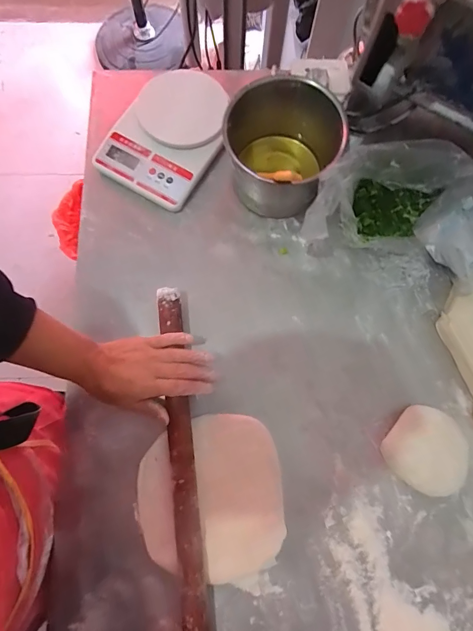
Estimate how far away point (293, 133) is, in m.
0.422
